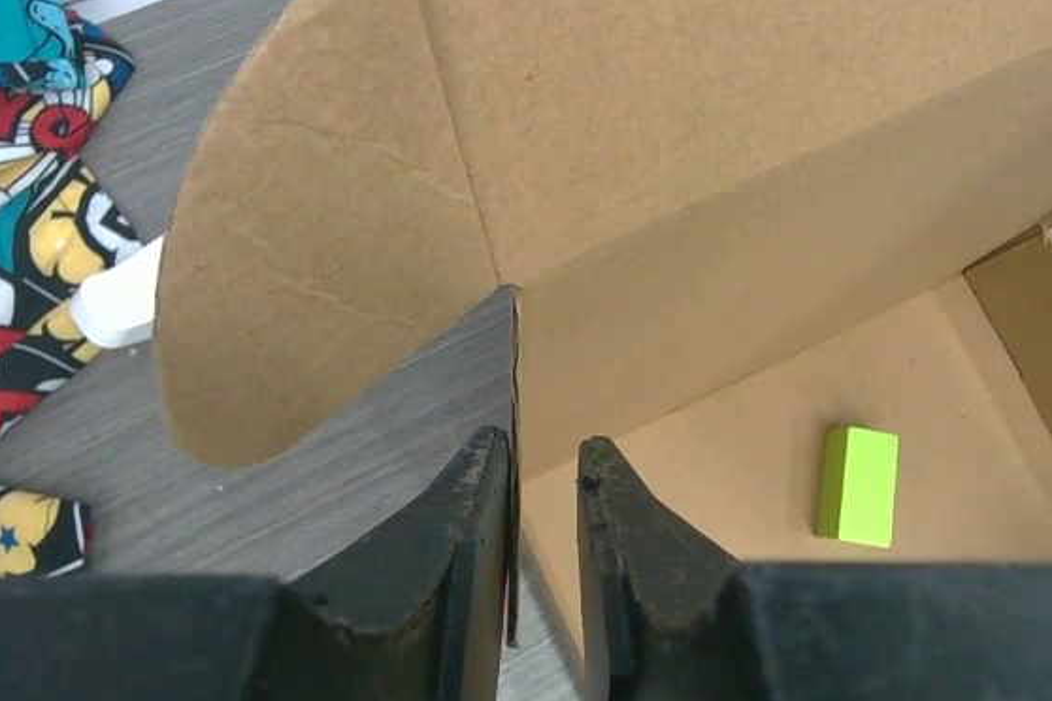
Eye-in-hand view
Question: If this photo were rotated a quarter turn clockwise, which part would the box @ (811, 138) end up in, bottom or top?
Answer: Bottom

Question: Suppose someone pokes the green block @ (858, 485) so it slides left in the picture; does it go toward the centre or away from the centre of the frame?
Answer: Toward the centre

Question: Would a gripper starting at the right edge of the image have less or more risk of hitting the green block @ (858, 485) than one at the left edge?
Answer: More

